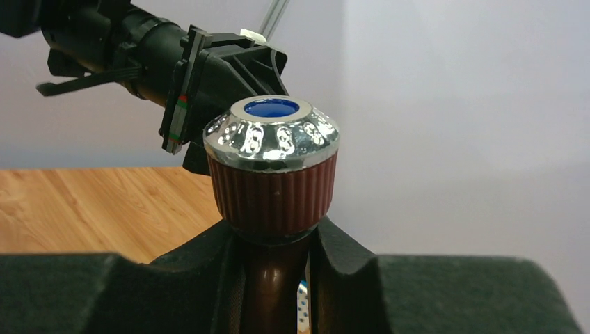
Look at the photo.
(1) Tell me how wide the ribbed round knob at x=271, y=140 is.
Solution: about 33 mm
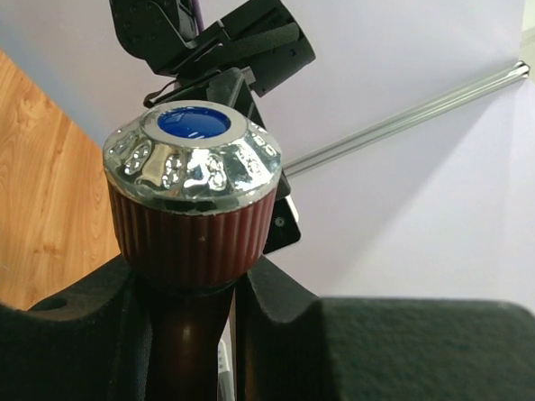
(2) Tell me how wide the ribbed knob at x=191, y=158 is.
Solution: about 33 mm
